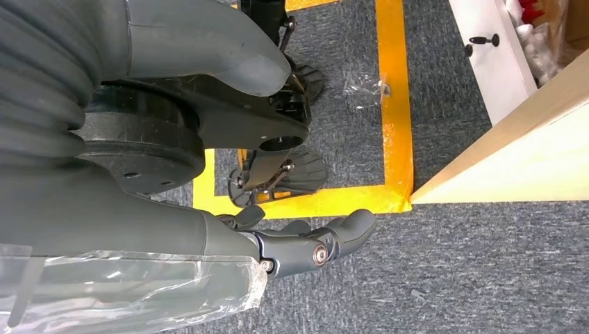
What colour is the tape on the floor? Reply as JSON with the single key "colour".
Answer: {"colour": "yellow-orange"}
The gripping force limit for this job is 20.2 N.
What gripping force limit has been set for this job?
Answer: The gripping force limit is 20.2 N.
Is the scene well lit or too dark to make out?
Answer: The scene is well lit, and the floor and robot parts are easy to make out.
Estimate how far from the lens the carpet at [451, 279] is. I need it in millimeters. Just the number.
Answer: 629
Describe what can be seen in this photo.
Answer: The view looks down past grey and black robot parts, including a jointed robotic hand and some clear plastic film, onto a grey carpeted floor. Bright yellow-orange tape marks out lines on the floor. At the right are a pale wood-coloured panel and a white panel with a black fitting, with part of an open box or container in the top corner.
